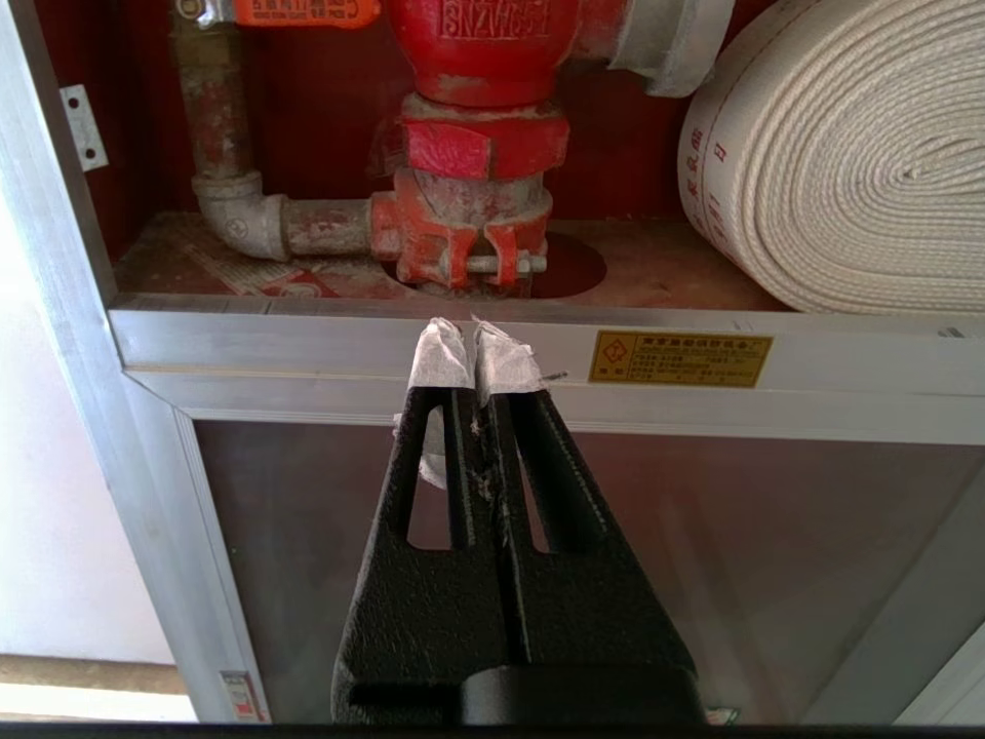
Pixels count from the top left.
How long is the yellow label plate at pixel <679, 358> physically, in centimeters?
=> Maybe 9.4 cm.
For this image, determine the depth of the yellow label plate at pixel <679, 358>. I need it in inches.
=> About 14.5 in from the camera.
